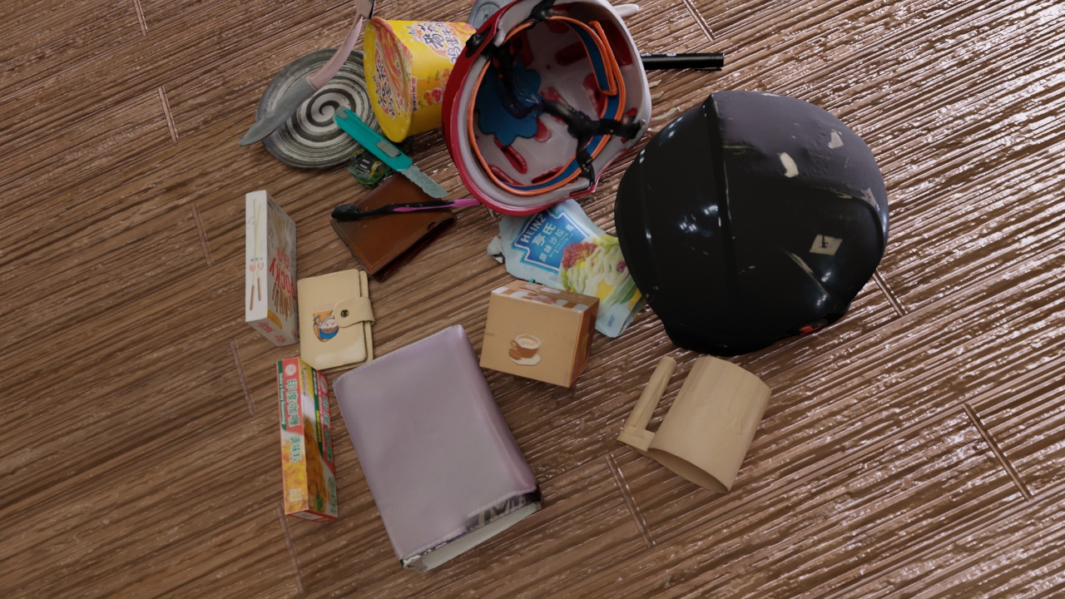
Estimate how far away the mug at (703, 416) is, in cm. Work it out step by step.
Edge pixels: (731, 362), (676, 474)
Actual size ≈ 12.1 cm
Size in the image = √((731 - 676)² + (474 - 362)²) = 125 px
Focal length ≈ 760 px
Depth = focal length · actual size / size in the image = 760 · 12.1 / 125 = 73.6 cm
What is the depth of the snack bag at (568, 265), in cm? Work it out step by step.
Edge pixels: (503, 216), (642, 307)
Actual size ≈ 18.2 cm
Size in the image = √((642 - 503)² + (307 - 216)²) = 166 px
Depth = focal length · actual size / size in the image = 760 · 18.2 / 166 = 83.3 cm
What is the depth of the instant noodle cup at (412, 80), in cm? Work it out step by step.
Edge pixels: (400, 20), (400, 142)
Actual size ≈ 14.2 cm
Size in the image = 142 - 20 = 122 px
Depth = focal length · actual size / size in the image = 760 · 14.2 / 122 = 88.5 cm
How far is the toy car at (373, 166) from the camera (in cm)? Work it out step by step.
Edge pixels: (349, 160), (410, 149)
Actual size ≈ 7.5 cm
Size in the image = √((410 - 349)² + (160 - 149)²) = 62 px
Depth = focal length · actual size / size in the image = 760 · 7.5 / 62 = 91.9 cm
